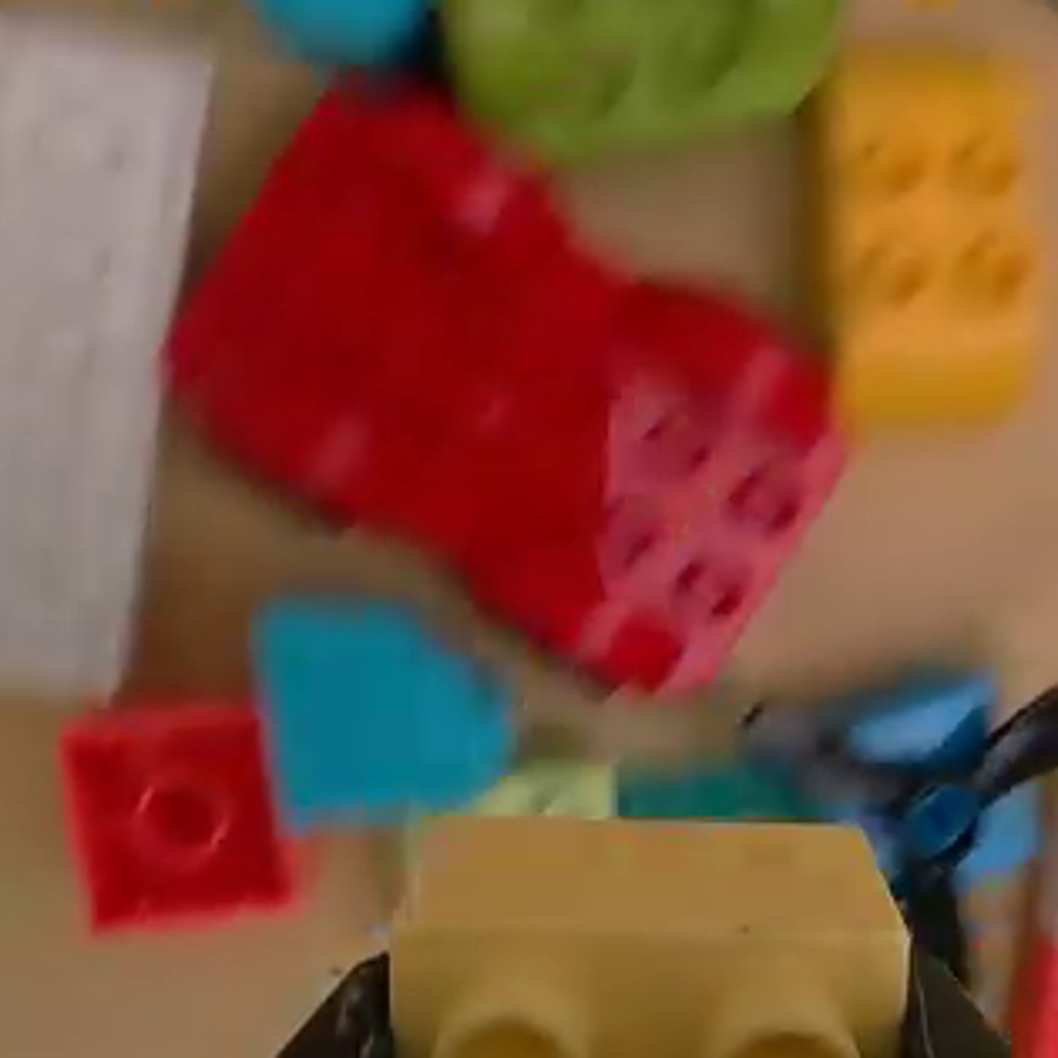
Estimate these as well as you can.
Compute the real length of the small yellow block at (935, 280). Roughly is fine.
That's around 2 inches.
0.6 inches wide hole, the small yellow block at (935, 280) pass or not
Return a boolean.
False
